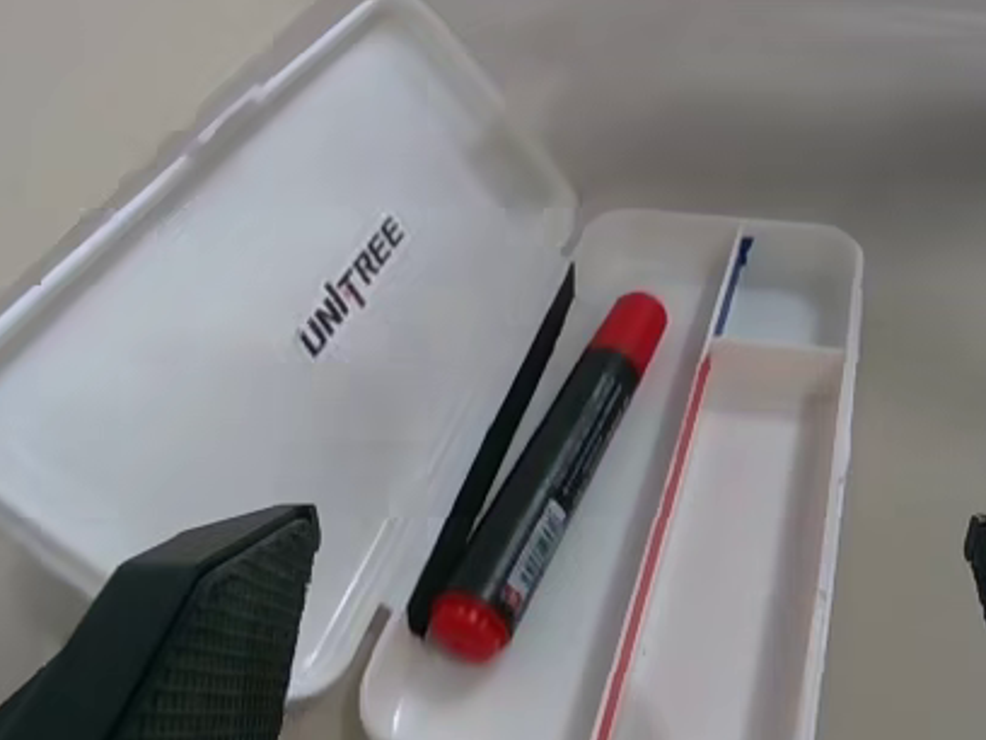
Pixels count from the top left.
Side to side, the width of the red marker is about 0.7in.
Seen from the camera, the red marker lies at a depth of 8.8in.
